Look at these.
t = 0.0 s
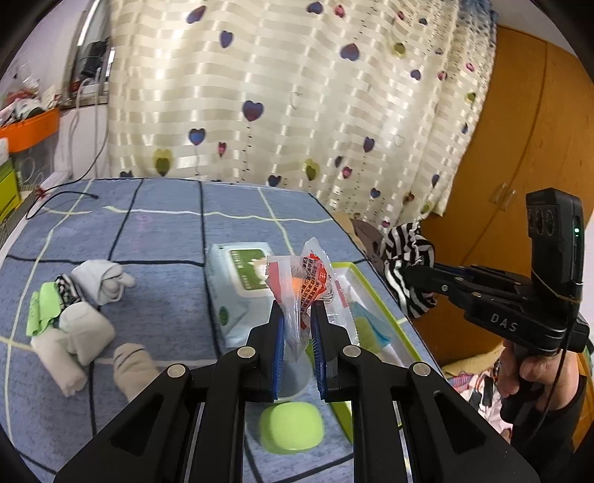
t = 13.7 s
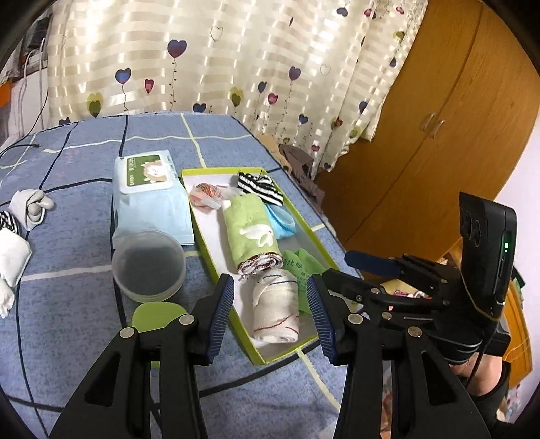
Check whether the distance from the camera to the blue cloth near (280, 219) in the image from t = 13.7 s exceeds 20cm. yes
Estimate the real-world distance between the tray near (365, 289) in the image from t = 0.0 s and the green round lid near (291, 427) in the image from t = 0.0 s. 28.6cm
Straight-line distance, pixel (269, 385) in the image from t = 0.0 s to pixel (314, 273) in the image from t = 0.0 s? 7.2cm
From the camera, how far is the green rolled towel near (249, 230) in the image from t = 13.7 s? 24.7cm
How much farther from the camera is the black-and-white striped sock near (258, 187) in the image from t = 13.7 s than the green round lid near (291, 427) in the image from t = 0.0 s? 15.7cm
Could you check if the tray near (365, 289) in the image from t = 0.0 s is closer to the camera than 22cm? no
